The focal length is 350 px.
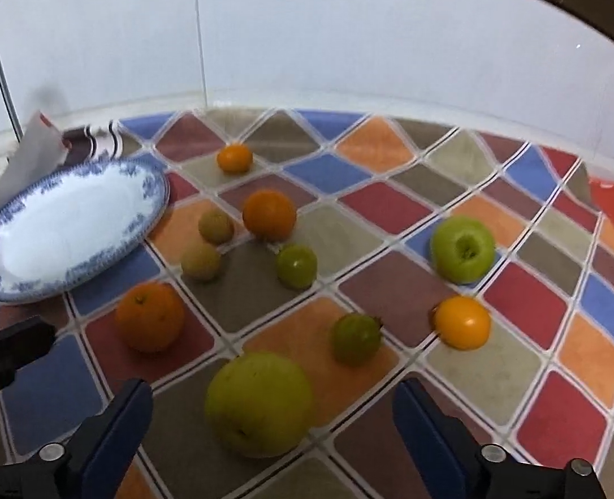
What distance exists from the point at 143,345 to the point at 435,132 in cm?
37.3

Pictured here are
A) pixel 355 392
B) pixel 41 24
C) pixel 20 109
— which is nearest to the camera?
pixel 355 392

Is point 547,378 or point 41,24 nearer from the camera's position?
point 547,378

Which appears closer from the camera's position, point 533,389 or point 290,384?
point 290,384

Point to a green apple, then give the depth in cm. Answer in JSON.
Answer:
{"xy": [463, 248], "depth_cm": 22.3}

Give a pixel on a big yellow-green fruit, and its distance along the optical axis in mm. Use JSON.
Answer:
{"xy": [259, 404], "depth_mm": 126}

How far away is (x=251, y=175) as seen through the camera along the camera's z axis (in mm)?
343

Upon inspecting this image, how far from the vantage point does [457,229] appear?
0.738 feet

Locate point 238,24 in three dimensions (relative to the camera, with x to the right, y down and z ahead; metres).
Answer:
(-0.069, -0.257, 0.329)

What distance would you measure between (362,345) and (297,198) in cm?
17.0

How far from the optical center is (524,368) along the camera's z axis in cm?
18.9

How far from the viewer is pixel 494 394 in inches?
6.92

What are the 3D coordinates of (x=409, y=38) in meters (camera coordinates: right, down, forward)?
(0.122, -0.245, 0.339)

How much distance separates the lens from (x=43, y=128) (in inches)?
12.92

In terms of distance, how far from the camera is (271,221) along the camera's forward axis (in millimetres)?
246

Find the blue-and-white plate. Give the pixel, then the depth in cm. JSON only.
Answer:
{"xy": [70, 239], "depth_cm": 26.0}

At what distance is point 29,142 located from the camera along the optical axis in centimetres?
30.9

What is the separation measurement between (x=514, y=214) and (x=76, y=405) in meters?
0.416

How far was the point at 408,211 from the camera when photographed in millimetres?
309

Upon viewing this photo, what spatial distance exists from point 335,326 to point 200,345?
80 mm
